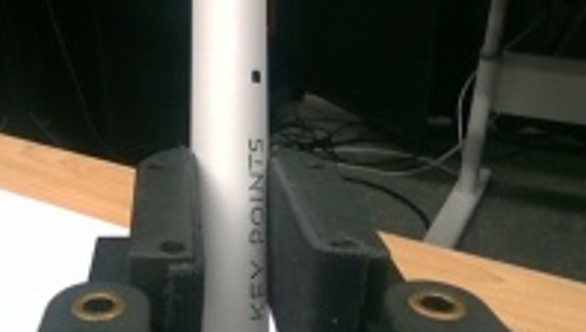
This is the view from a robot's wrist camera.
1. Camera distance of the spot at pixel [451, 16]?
I'd estimate 1.86 meters.
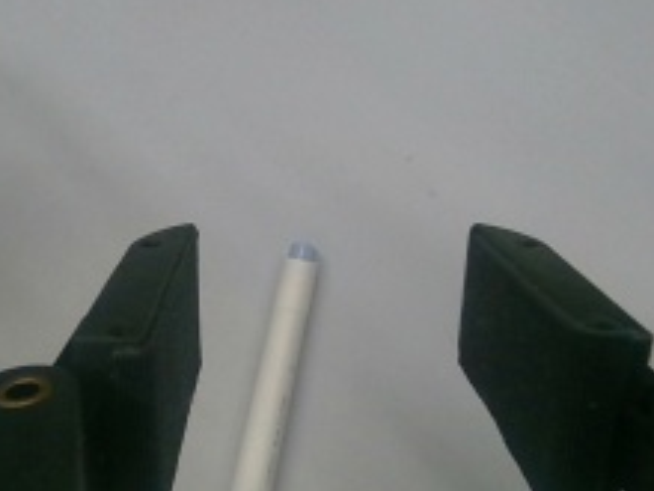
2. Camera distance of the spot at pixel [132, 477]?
I'd estimate 0.07 meters.
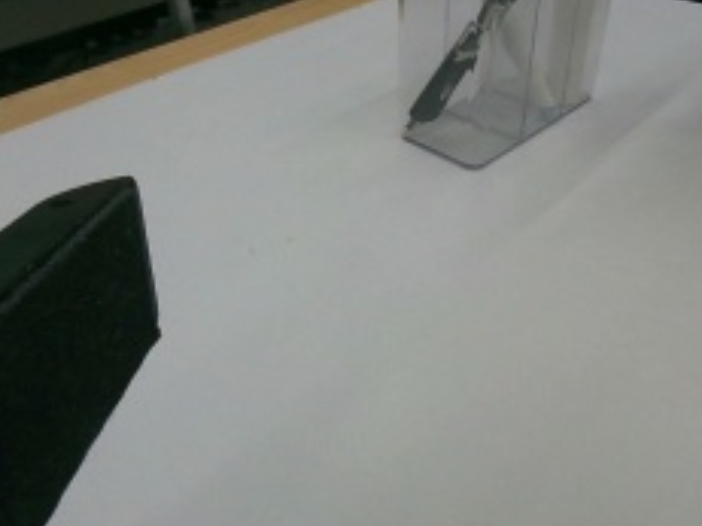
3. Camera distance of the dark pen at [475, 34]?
I'd estimate 0.32 meters.
